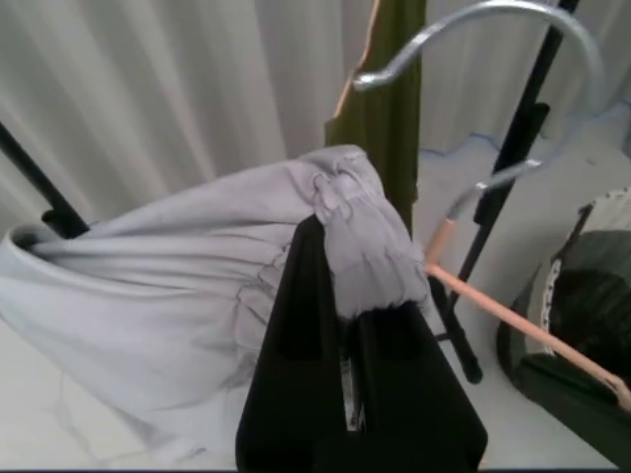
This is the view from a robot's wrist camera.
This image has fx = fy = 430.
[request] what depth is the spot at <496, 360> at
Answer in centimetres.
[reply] Around 119.4 centimetres
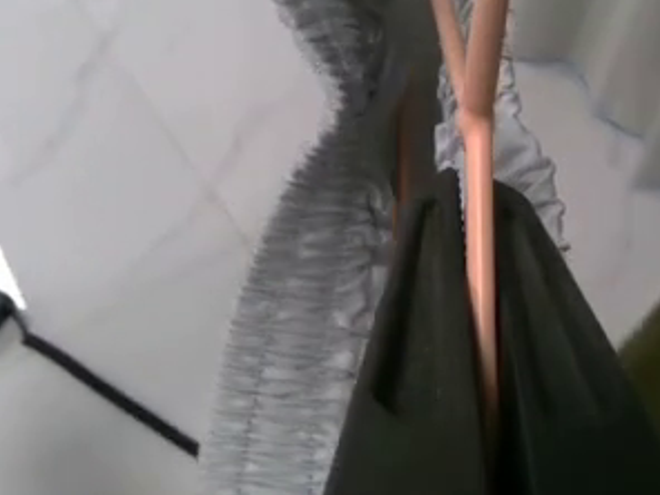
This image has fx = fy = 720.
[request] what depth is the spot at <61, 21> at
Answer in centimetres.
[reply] Around 169.2 centimetres
